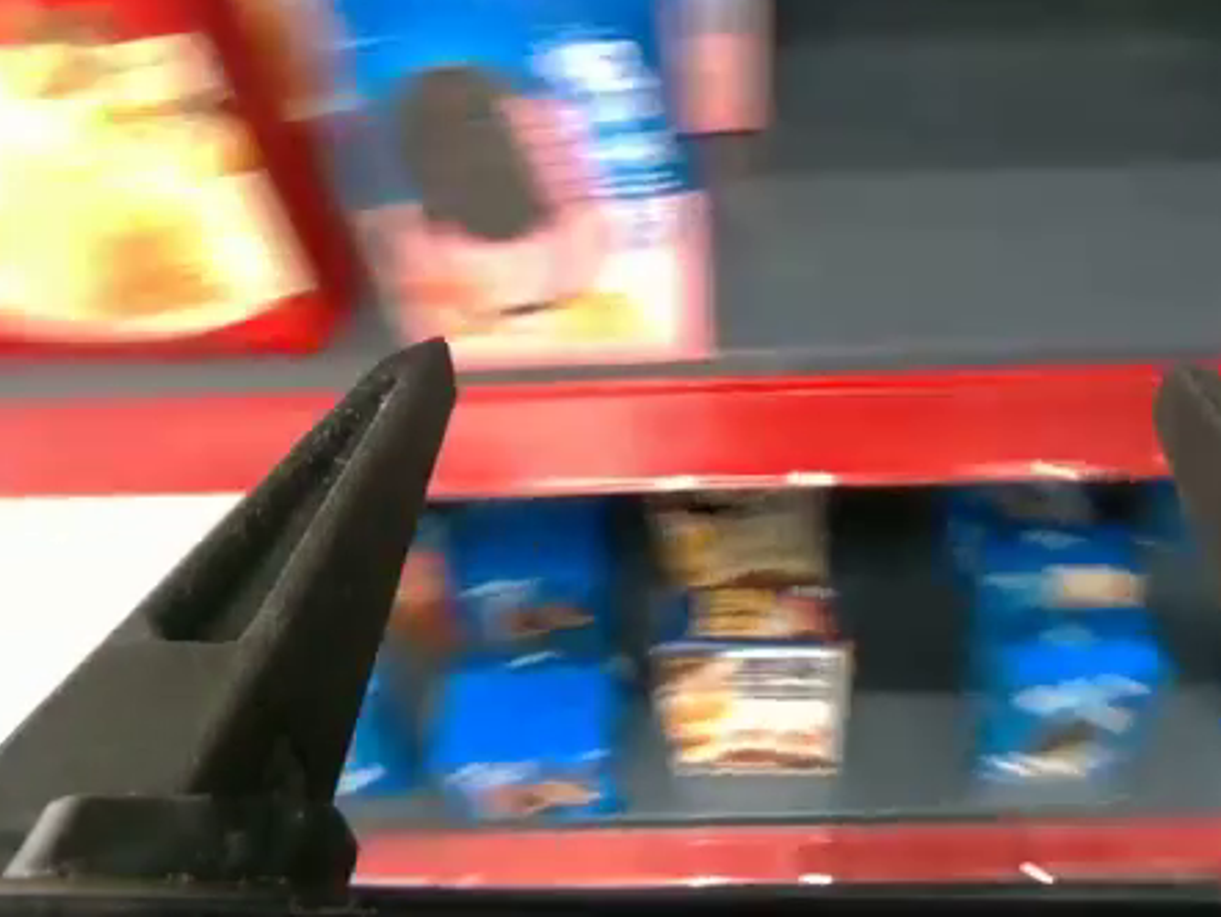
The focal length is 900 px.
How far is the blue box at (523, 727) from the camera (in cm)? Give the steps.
Real span ≈ 9.6 cm
Endpoints: (523, 661), (523, 818)
Apparent span = 818 − 661 = 157 px
Distance from the camera = focal length × real span / apparent span = 900 × 9.6 / 157 = 55.0 cm
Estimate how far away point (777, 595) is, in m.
0.540
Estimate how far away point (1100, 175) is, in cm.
33.3
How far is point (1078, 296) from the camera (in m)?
0.281
